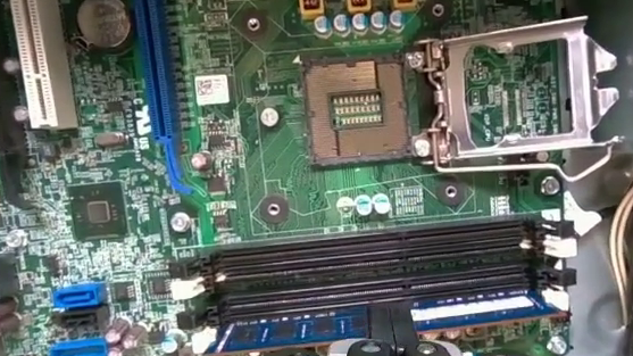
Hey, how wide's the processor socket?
I'd say 1.6 inches.
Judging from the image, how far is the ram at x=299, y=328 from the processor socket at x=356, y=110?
Best guess: 3.5 inches.
